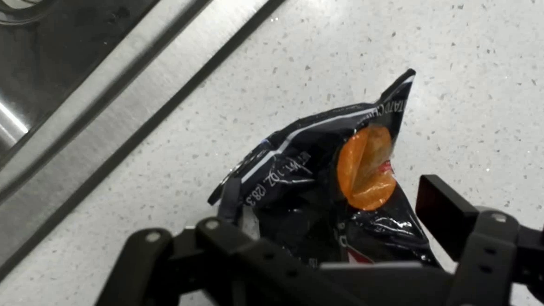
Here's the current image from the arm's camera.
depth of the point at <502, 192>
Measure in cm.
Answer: 21.2 cm.
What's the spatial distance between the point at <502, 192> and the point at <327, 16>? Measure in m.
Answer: 0.152 m.
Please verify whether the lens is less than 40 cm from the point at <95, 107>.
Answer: Yes.
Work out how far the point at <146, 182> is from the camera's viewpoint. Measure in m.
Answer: 0.206 m.
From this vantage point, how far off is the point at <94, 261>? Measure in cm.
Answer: 21.1 cm.
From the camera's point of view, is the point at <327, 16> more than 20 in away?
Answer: No.
